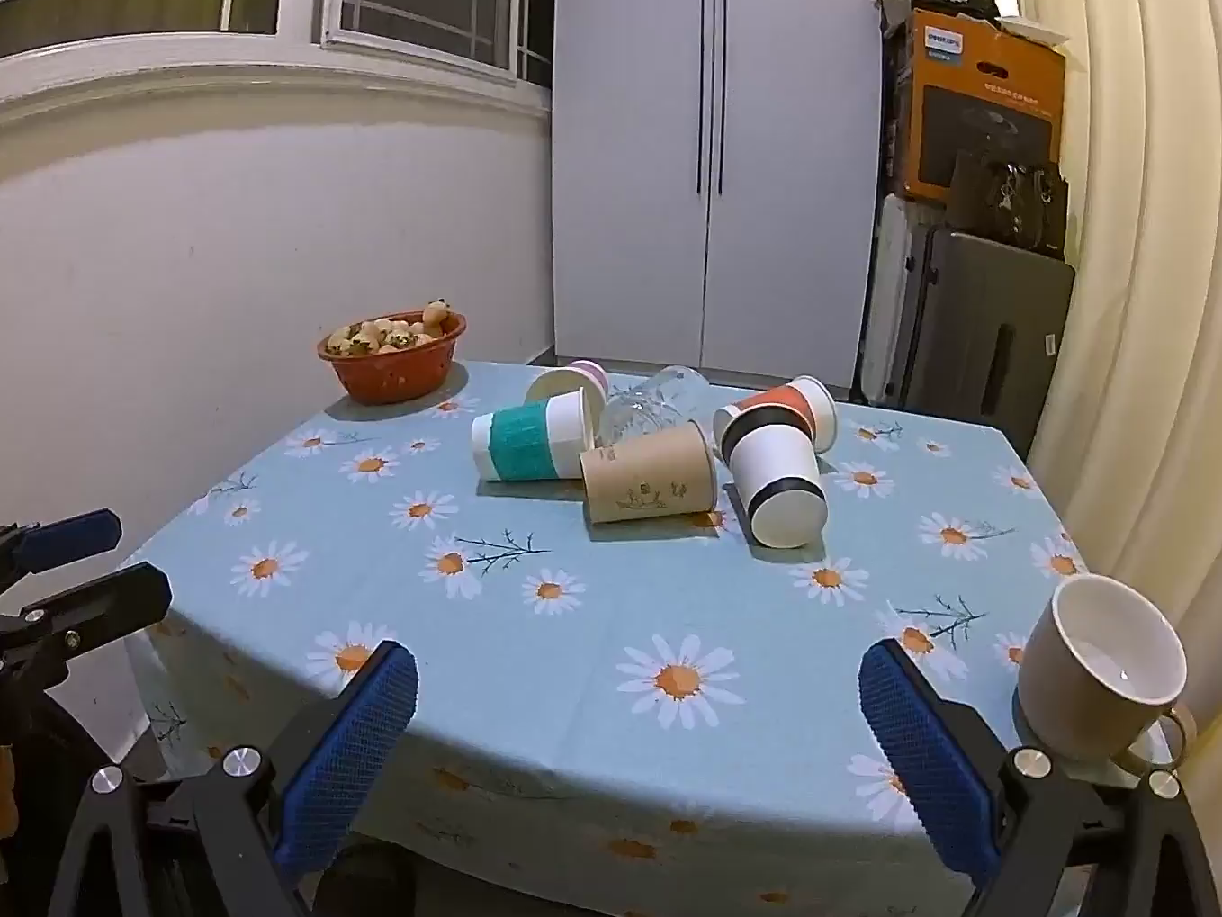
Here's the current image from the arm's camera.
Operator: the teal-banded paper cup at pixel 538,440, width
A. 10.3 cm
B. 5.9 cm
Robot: B.
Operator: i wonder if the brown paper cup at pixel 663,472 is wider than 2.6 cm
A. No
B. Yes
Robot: B.
